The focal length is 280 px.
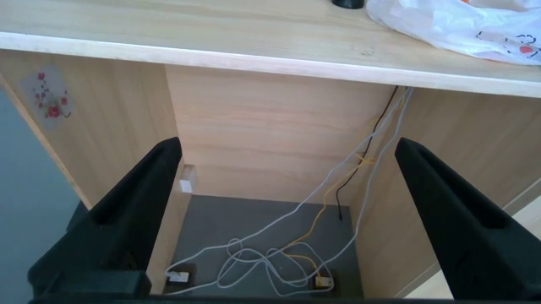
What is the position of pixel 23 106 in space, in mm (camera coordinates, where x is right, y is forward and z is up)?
(-326, 364, 68)

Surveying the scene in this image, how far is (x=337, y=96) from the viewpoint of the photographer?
87.3 cm

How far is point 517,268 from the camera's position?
0.229 ft

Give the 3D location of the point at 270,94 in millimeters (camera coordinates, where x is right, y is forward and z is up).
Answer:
(4, 875, 201)

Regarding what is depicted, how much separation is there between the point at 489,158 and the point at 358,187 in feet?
2.069

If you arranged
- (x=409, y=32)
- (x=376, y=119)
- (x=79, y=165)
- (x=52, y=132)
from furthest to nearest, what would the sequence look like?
(x=376, y=119), (x=79, y=165), (x=52, y=132), (x=409, y=32)

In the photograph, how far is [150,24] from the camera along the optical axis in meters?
0.309

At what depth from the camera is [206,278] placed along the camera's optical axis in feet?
3.410

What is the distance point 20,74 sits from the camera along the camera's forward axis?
13.96 inches

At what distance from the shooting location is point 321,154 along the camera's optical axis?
1.054 meters

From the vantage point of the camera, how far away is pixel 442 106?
67.4 centimetres

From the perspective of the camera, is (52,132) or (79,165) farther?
(79,165)

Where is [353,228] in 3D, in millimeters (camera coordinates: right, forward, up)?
(356, 1178, -299)

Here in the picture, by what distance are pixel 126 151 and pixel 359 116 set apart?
701 millimetres

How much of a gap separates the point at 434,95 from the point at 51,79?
812 millimetres

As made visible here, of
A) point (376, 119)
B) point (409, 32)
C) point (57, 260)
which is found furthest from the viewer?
point (376, 119)

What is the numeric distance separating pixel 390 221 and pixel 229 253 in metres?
0.610

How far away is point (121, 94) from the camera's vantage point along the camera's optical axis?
594 mm

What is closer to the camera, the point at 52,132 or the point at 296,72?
the point at 296,72

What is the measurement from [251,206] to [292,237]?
0.739 feet

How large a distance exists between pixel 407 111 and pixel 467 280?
33.14 inches

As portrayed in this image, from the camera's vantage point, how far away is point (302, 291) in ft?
3.409

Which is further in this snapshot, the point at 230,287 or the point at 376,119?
the point at 230,287
